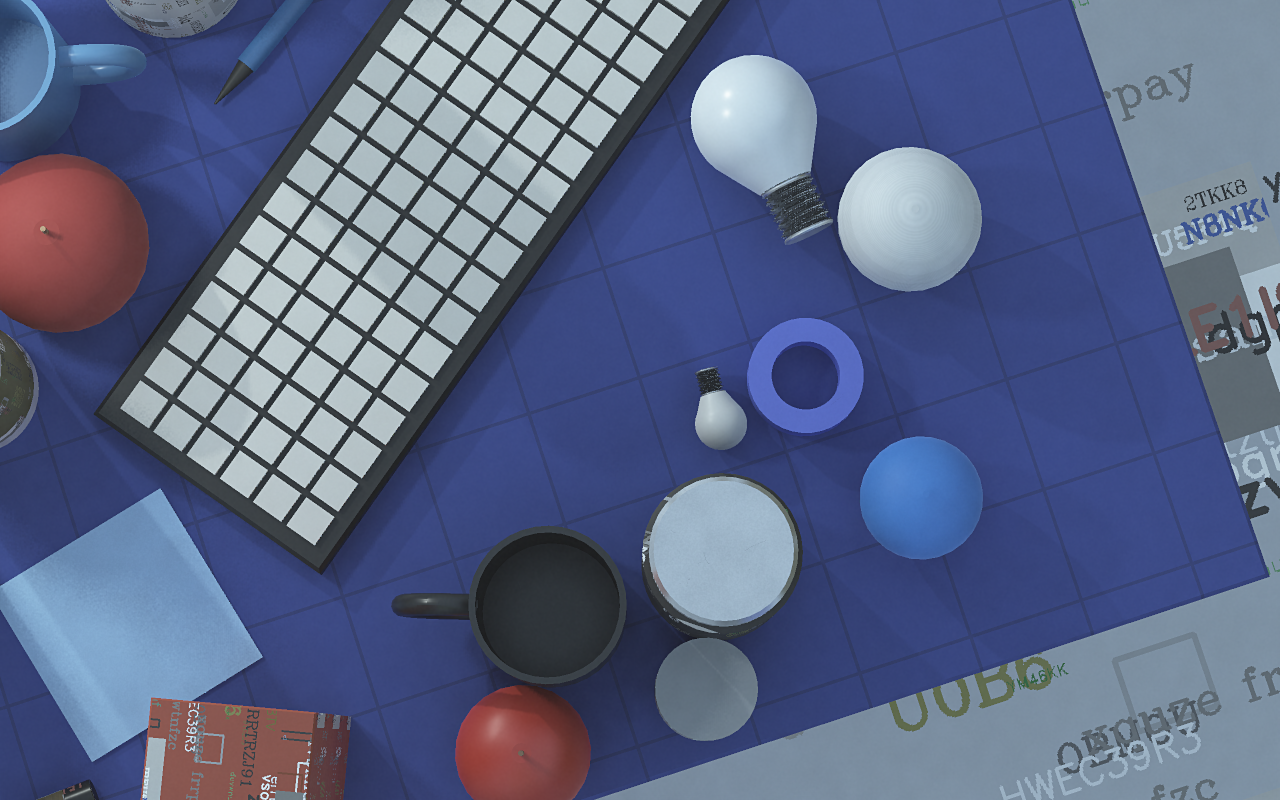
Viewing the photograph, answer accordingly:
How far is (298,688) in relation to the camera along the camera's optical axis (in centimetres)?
174.5

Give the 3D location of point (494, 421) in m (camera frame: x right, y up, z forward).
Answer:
(-0.068, -0.010, 1.757)

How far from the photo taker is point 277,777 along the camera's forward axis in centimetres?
154.3

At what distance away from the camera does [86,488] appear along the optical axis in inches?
69.03

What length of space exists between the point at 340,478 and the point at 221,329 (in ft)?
0.295

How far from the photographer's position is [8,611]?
174.6 cm

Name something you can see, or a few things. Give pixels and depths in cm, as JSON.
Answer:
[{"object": "jar", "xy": [721, 556], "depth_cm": 161.7}, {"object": "ball", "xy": [909, 219], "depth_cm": 170.0}]

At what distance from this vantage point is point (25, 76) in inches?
69.57

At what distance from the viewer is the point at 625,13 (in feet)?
5.767

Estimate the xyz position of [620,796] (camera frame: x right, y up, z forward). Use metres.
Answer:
(-0.012, -0.252, 2.380)

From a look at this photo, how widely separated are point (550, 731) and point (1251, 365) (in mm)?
856

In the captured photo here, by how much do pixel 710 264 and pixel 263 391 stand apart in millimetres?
218

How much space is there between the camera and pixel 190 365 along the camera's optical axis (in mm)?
1745

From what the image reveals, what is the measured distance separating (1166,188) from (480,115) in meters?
0.783

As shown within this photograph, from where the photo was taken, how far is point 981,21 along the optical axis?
1.775 meters
